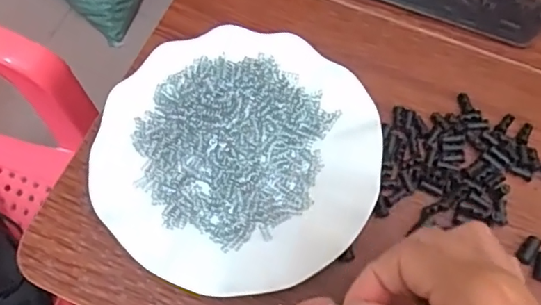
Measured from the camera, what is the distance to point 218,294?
325 millimetres

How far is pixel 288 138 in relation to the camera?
379 millimetres

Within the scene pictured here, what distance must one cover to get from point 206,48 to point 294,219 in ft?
0.46

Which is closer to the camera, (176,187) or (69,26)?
(176,187)

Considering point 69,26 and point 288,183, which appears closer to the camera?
point 288,183

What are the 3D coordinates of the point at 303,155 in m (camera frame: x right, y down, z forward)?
(0.023, 0.002, 0.375)

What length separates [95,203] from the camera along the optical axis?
339mm

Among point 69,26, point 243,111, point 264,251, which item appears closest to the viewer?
point 264,251

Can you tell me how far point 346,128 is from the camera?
1.225 ft

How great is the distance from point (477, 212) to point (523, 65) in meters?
0.13

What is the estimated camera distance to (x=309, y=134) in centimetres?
38.0

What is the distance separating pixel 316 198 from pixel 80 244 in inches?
6.34

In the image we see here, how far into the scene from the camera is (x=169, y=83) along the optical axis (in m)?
0.38

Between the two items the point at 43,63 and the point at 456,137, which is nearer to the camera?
the point at 456,137

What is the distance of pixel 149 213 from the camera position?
0.35m

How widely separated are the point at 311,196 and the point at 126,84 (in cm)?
15.0

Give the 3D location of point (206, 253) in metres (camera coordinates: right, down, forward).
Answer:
(-0.040, 0.063, 0.340)

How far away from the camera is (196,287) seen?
32.5 cm

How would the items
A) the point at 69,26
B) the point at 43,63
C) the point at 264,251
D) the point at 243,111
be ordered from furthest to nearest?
the point at 69,26 → the point at 43,63 → the point at 243,111 → the point at 264,251

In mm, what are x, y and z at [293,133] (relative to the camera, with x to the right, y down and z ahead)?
(16, -13, 380)

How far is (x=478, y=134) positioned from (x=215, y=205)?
7.56 inches

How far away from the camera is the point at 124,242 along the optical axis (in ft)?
1.08

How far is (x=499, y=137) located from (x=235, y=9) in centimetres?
22.4
